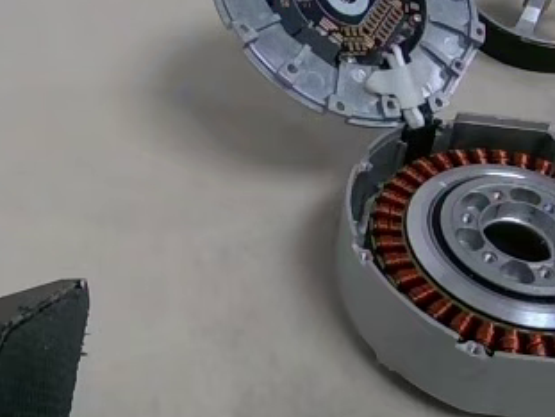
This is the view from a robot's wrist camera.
lens-to-pixel x=400, y=218 distance: 16.3 centimeters.
depth order pixel x=236, y=8 vs pixel x=9, y=392 - farther: Pixel x=236, y=8.
farther item, pixel x=238, y=27 vs pixel x=532, y=4: Pixel x=532, y=4.
line length pixel x=9, y=392 to pixel x=532, y=4: 22.6 centimeters.
farther object (pixel x=411, y=13 | pixel x=15, y=316): Pixel x=411, y=13.
Euclidean distance pixel x=400, y=218 to pixel x=15, y=316: 10.4 centimeters.
pixel x=411, y=13 ↔ pixel x=236, y=8 distance: 4.9 centimeters.
